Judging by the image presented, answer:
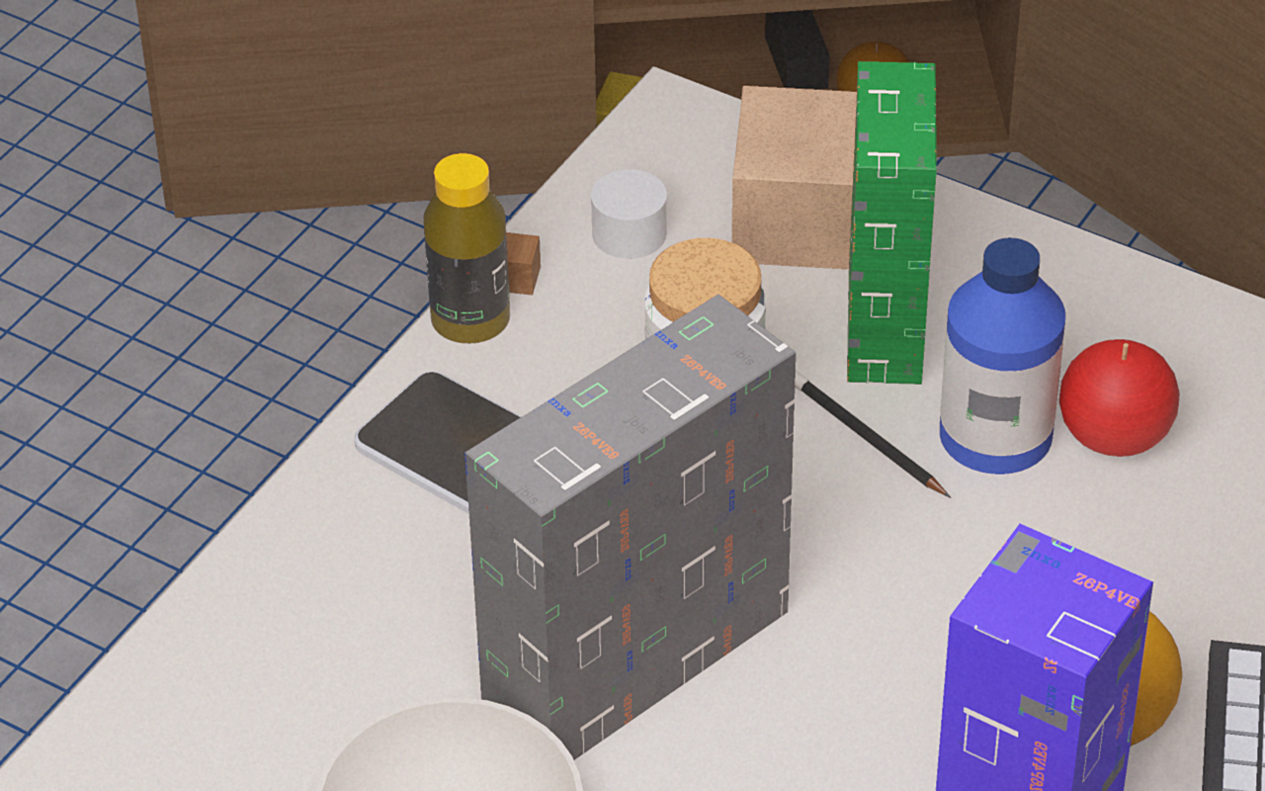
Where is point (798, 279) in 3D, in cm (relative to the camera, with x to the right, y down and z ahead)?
(9.7, -6.8, 201.2)

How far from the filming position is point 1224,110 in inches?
126.43

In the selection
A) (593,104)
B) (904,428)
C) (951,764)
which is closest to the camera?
(951,764)

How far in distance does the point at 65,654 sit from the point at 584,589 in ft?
4.747

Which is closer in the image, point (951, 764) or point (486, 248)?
point (951, 764)

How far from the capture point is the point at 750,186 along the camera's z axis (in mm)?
1977

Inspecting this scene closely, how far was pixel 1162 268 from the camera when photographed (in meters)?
2.015

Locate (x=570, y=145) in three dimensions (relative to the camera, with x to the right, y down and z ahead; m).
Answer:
(-0.061, -0.247, 3.415)

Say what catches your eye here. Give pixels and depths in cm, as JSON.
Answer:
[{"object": "box", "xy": [634, 525], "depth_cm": 167.8}, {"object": "pencil", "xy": [868, 434], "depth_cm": 191.3}]

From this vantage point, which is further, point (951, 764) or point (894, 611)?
point (894, 611)

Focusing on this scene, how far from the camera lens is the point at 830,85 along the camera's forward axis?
11.632 feet

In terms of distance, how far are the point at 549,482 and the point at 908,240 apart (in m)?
0.329

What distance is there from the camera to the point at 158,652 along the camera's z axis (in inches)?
71.51

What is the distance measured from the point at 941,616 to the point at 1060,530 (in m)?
0.092

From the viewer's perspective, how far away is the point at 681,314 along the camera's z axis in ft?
6.018

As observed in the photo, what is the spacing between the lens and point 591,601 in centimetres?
168.8

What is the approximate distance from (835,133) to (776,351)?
13.27 inches

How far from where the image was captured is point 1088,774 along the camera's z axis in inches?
64.15
